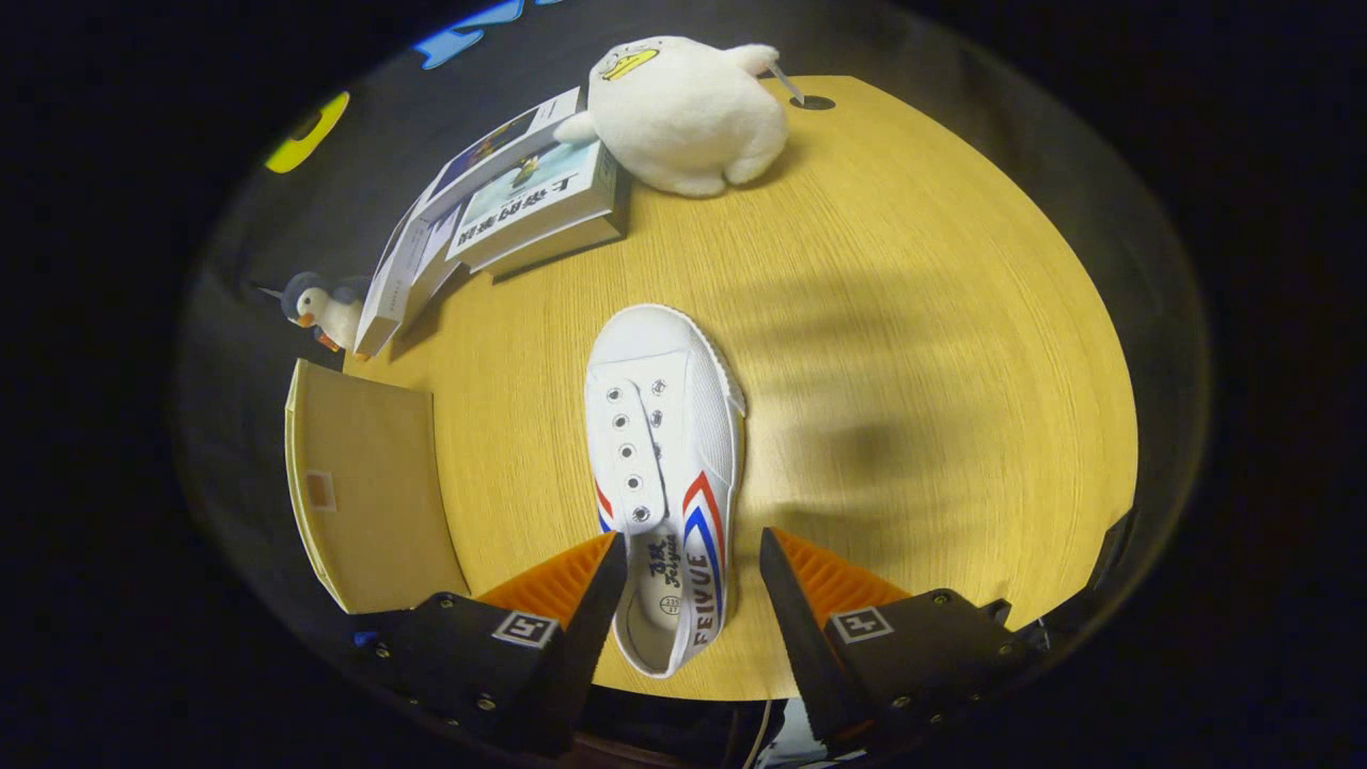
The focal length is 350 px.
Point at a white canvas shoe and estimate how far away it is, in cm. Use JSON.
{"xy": [662, 470], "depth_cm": 17.1}
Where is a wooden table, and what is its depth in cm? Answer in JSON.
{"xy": [908, 320], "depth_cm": 18.7}
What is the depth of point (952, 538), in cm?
14.8
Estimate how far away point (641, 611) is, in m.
0.157
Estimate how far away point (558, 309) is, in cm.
28.4
